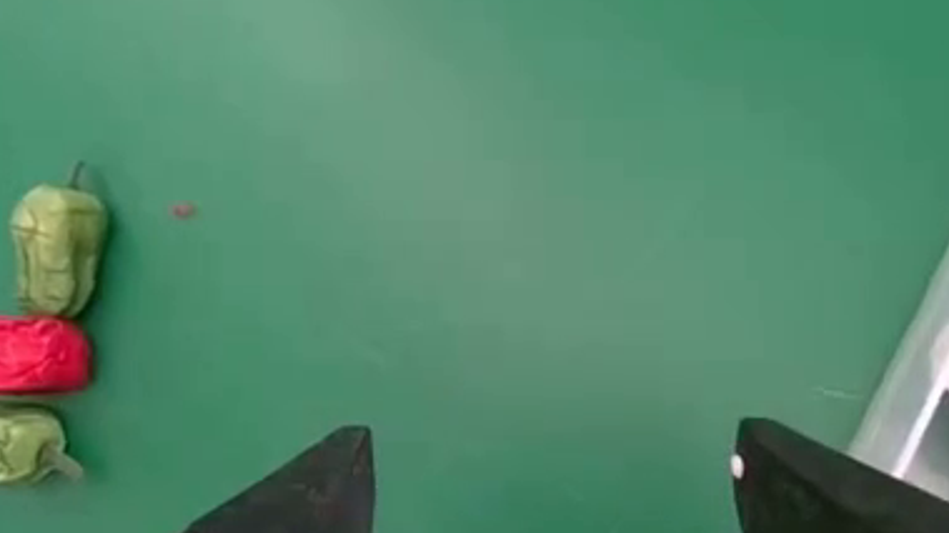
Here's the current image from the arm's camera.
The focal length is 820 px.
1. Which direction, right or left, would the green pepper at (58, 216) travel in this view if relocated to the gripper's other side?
right
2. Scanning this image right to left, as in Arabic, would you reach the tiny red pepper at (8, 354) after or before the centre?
after
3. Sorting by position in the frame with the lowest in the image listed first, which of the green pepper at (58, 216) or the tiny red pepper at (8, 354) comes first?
the tiny red pepper
